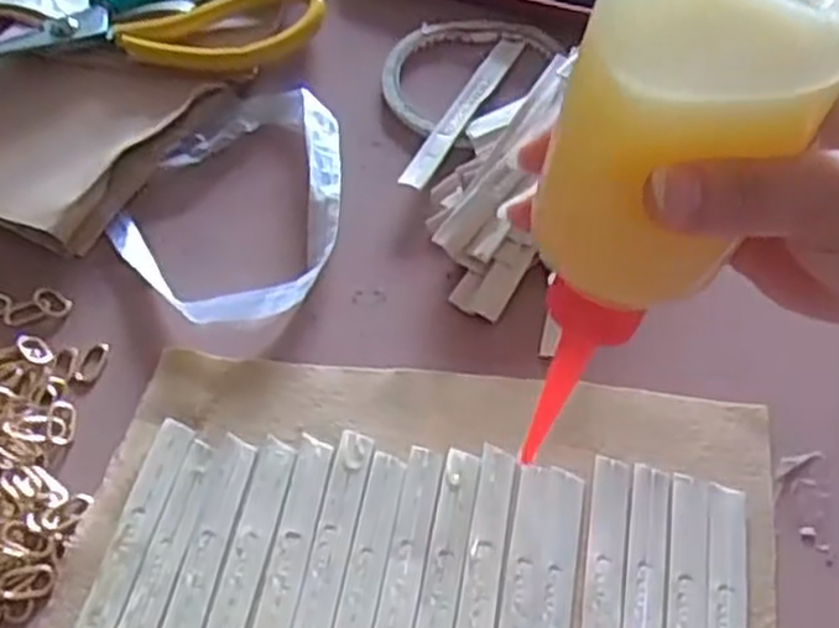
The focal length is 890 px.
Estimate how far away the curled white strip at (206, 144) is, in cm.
39.1
